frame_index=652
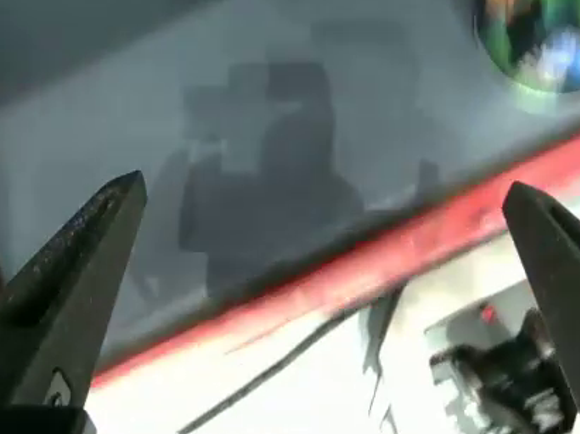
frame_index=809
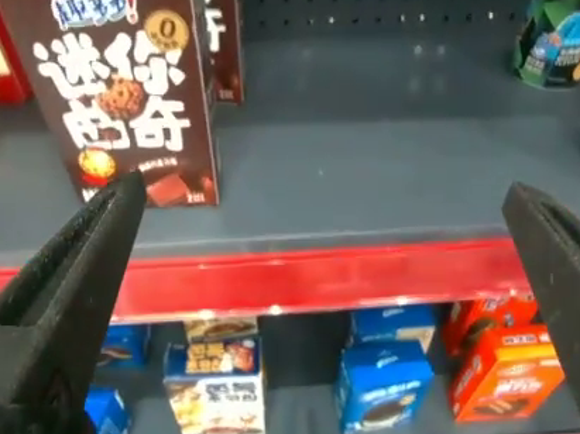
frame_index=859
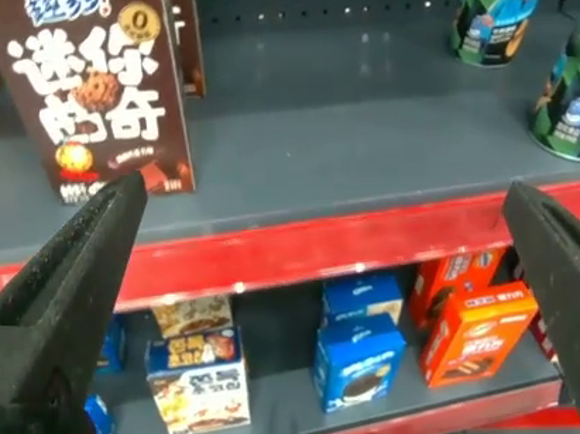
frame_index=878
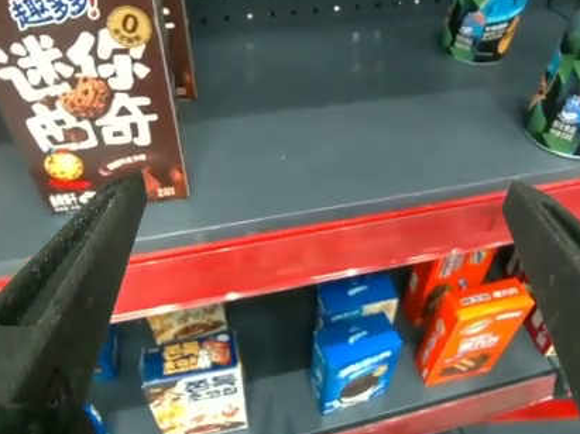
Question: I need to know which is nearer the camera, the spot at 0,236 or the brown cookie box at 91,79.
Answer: brown cookie box at 91,79

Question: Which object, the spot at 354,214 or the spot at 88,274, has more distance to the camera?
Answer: spot at 354,214

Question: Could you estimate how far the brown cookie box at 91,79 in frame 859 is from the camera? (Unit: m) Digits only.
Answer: 0.256

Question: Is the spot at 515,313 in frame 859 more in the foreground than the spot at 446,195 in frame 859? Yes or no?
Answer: no

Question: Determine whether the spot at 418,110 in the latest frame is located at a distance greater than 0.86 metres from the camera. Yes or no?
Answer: no

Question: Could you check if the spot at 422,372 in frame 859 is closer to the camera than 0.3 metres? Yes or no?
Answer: no

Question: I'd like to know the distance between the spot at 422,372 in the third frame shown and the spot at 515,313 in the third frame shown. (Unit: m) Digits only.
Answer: 0.179

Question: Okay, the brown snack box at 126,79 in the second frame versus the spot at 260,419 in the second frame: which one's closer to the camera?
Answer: brown snack box at 126,79 in the second frame

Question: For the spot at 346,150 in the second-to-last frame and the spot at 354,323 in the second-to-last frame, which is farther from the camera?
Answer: spot at 354,323 in the second-to-last frame

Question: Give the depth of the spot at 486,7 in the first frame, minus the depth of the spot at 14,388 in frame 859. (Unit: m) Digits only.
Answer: 0.124

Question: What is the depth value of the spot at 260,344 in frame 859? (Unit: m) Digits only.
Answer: 0.710

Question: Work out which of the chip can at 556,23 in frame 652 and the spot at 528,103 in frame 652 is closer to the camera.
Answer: chip can at 556,23 in frame 652

